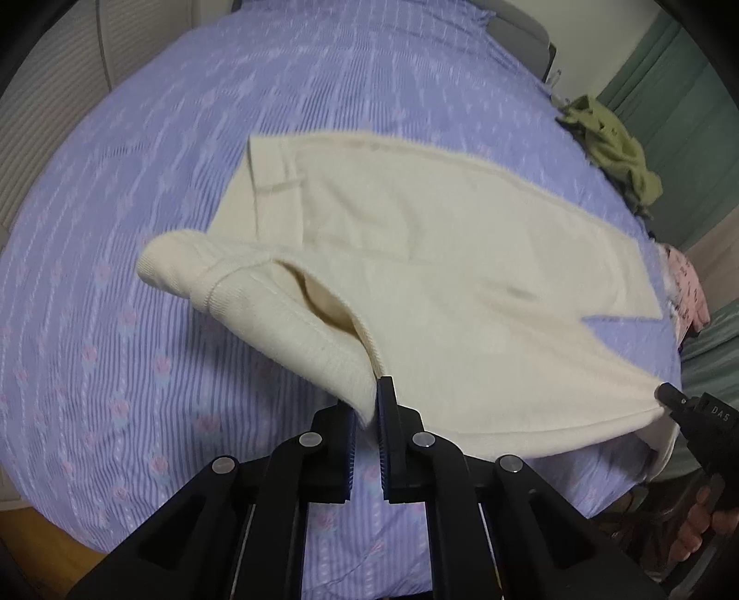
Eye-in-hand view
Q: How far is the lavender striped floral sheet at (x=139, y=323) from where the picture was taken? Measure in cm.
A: 20.8
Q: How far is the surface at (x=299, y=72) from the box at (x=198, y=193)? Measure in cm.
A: no box in view
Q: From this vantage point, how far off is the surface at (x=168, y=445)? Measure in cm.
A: 18.3
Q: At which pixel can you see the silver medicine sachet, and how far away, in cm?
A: not in view
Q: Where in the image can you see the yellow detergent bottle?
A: no yellow detergent bottle in this image
